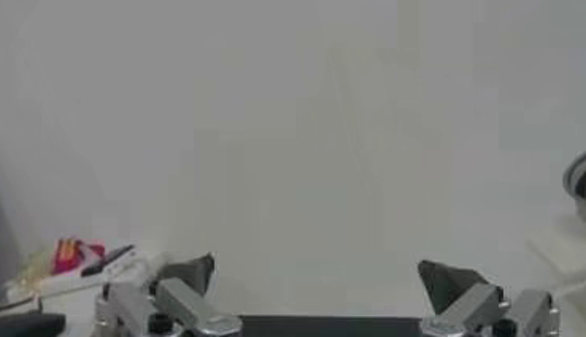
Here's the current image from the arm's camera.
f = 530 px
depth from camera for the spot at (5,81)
around 74.3 cm
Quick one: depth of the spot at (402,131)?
around 66.8 cm
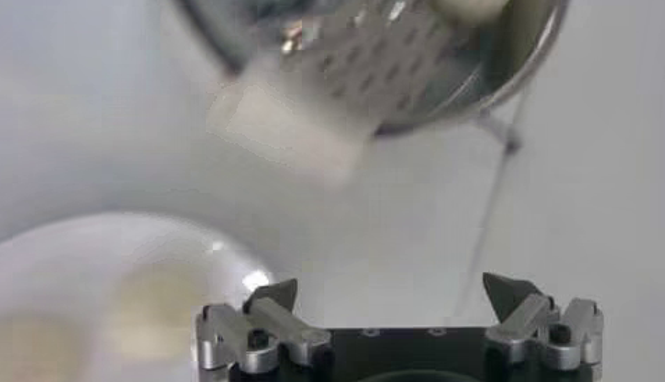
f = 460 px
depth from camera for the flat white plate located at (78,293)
around 39.1 cm
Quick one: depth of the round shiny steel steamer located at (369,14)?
around 33.9 cm
